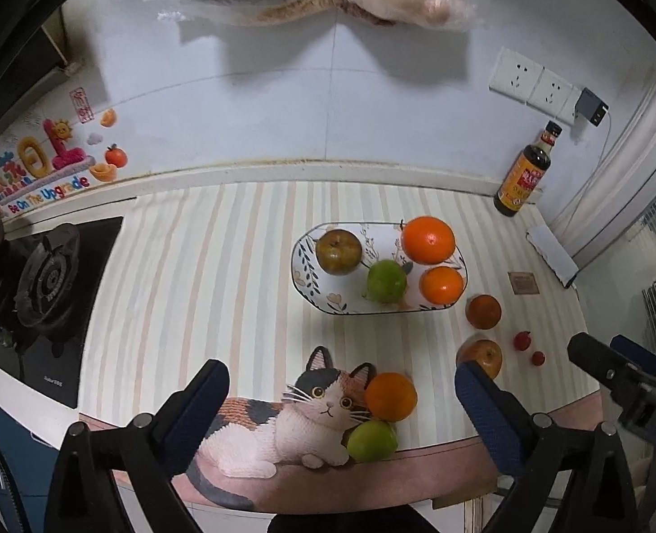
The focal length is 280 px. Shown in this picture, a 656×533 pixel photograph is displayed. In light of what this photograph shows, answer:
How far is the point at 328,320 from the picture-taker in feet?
1.274

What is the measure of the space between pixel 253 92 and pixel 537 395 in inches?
26.81

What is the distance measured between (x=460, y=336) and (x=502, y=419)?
1.159ft

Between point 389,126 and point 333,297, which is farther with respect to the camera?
point 389,126

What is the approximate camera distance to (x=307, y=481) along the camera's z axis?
27.0cm

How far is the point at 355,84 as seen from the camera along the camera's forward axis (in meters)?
0.367

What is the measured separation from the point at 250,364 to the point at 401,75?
0.484 metres

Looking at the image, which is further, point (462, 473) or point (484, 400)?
point (462, 473)

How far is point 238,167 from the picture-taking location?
49.2 centimetres

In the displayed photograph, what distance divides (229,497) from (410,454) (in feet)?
0.817

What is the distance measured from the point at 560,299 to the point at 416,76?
1.670 ft

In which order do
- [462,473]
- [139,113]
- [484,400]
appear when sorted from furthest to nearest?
[139,113]
[462,473]
[484,400]

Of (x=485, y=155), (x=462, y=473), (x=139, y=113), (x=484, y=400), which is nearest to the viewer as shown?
(x=484, y=400)

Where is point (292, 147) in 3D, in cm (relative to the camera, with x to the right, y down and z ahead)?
(-6.7, -22.0, 47.4)

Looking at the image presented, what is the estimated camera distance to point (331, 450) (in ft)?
0.963

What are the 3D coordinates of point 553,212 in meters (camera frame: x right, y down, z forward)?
(0.584, -0.152, 0.533)

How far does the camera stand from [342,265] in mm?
379

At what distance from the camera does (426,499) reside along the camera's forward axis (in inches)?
10.01

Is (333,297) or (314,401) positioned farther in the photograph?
(333,297)

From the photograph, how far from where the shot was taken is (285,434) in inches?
11.90

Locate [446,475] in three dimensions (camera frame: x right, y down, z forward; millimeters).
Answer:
(160, 284, 270)

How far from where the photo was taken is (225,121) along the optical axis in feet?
1.349

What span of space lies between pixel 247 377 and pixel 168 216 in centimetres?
35.3
